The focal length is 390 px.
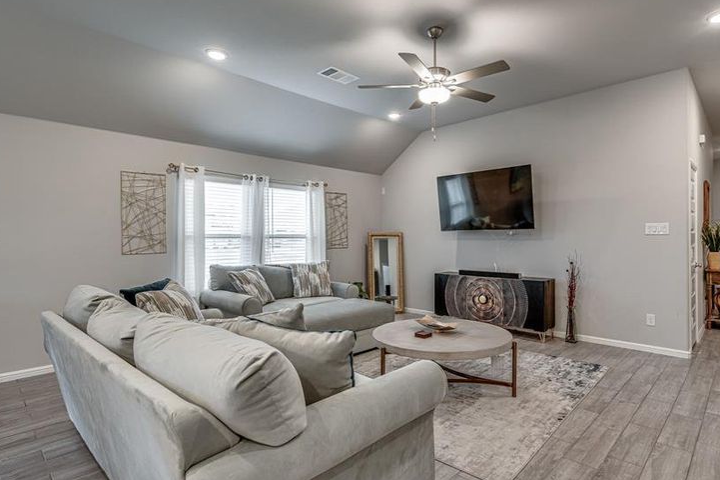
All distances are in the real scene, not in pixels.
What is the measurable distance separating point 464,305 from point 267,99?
354 centimetres

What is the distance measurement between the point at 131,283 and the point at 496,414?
390cm

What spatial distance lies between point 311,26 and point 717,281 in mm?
5600

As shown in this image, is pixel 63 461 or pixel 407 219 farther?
pixel 407 219

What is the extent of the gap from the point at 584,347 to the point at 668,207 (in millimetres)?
1705

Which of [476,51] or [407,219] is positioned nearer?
[476,51]

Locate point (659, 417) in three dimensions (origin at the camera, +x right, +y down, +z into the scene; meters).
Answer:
(2.06, 1.21, 2.49)

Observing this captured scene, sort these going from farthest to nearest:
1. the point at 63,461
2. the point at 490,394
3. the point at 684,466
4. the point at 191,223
the point at 191,223
the point at 490,394
the point at 63,461
the point at 684,466

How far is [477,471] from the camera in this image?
6.70 ft

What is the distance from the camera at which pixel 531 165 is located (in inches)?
187

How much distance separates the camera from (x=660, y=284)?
12.3 feet

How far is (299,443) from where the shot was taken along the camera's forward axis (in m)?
1.25

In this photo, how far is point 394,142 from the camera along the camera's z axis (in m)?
6.17

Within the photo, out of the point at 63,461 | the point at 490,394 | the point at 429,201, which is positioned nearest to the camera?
the point at 63,461

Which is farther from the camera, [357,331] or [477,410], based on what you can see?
[357,331]

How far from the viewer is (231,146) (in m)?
5.10

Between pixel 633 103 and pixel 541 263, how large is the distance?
6.70ft

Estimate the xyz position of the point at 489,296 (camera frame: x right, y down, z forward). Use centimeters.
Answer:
(167, 72, 484)

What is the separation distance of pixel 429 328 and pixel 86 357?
87.7 inches

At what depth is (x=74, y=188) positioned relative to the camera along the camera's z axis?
4.11 meters

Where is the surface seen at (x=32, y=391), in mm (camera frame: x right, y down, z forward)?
(-2696, 1257, 3518)

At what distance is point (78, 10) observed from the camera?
2.97 meters

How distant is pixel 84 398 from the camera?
2.07 metres
